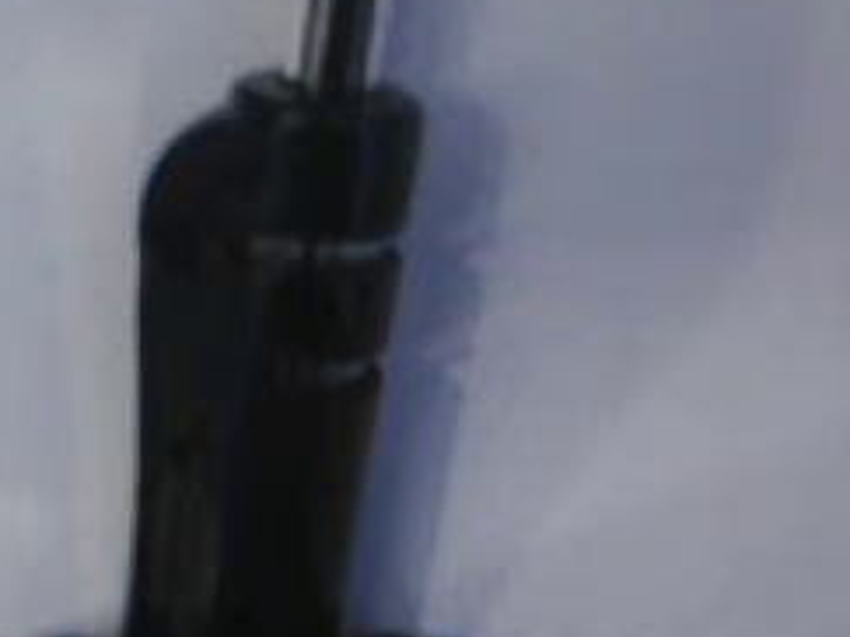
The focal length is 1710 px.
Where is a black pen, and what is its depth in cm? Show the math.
Location: (260, 470)
Edge pixels: (131, 566), (349, 599)
Size in the image = sqrt((349 - 131)^2 + (599 - 566)^2) = 220 px
Physical size ≈ 1.4 cm
Distance = focal length * physical size / size in the image = 1710 * 1.4 / 220 = 10.9 cm
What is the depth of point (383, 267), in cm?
10.2
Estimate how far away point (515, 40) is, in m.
0.102
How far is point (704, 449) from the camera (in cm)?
10.9
